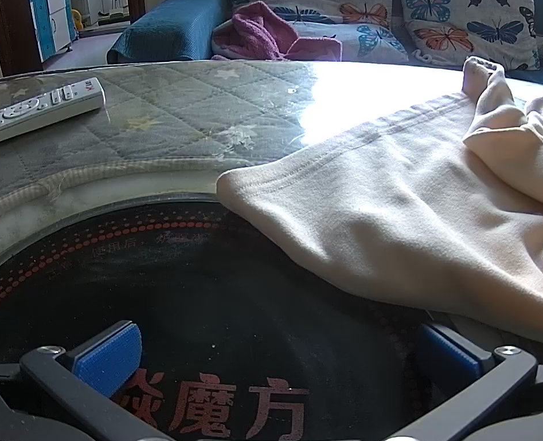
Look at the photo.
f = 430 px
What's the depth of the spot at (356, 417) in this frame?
Maybe 12.8 cm.

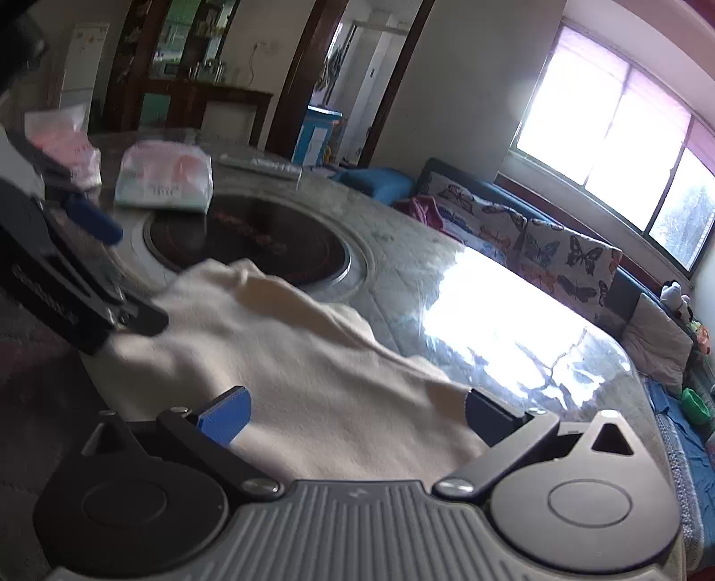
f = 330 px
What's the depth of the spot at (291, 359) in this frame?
Maybe 18.8 cm.

